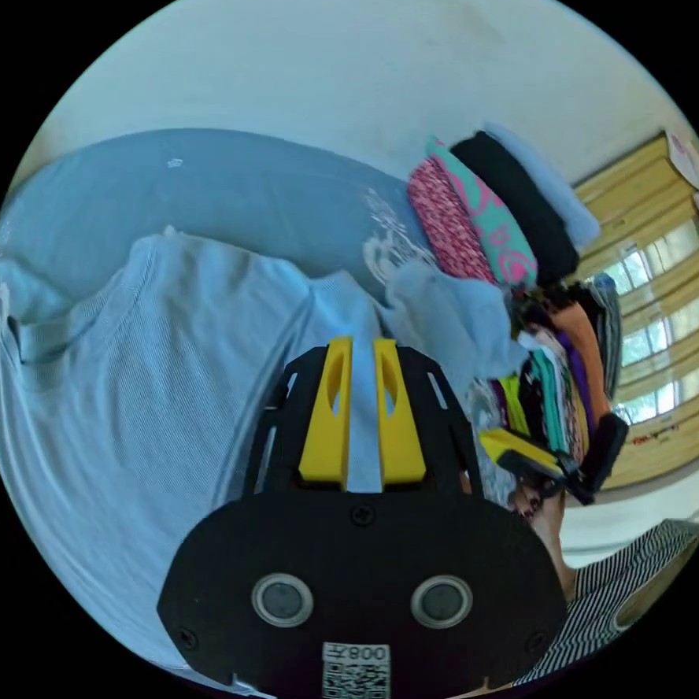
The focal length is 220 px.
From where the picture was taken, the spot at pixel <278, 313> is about 0.26 metres away.
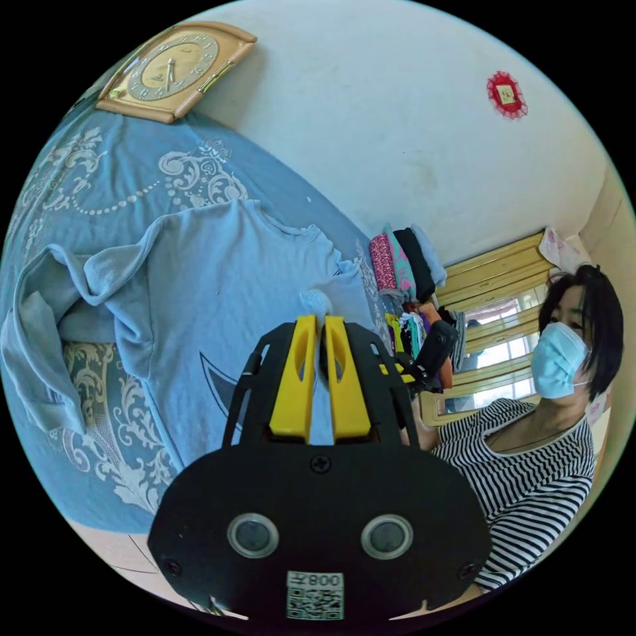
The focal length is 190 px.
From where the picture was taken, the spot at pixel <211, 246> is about 0.35 metres away.
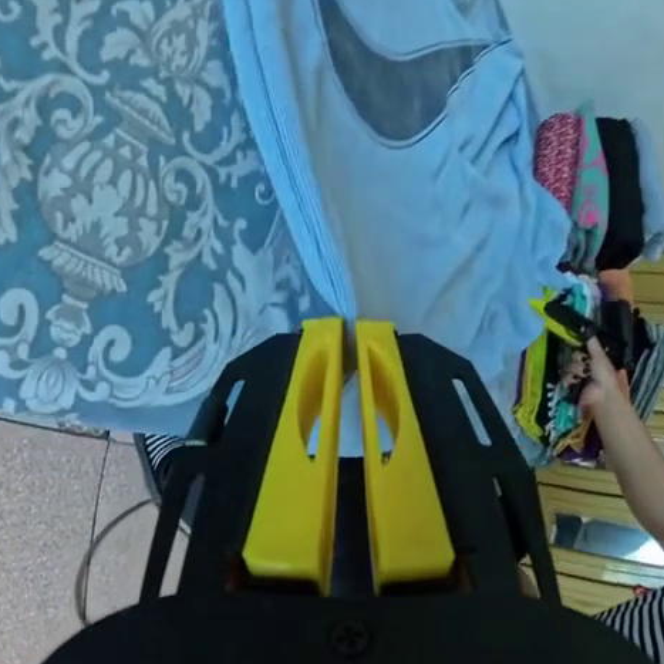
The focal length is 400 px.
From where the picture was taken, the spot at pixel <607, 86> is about 0.99 metres away.
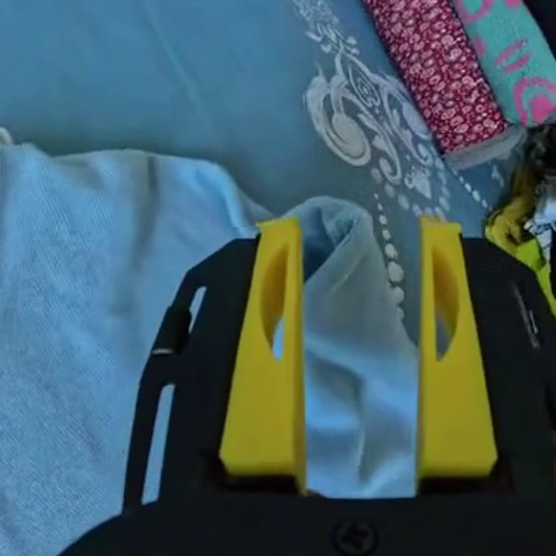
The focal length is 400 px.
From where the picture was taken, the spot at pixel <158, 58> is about 0.32 metres away.
